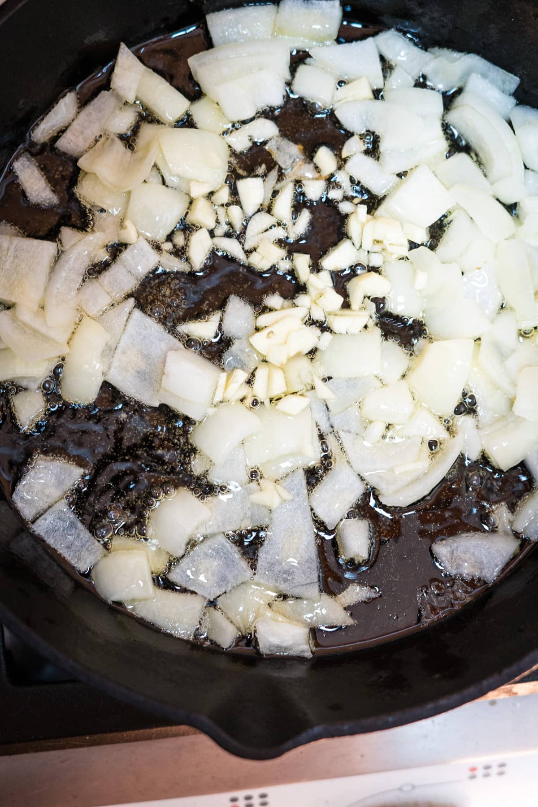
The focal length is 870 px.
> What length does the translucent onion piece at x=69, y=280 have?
3.5 cm
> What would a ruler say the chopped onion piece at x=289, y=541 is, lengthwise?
4.3 cm
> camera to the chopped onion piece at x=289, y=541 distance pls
31.0 cm
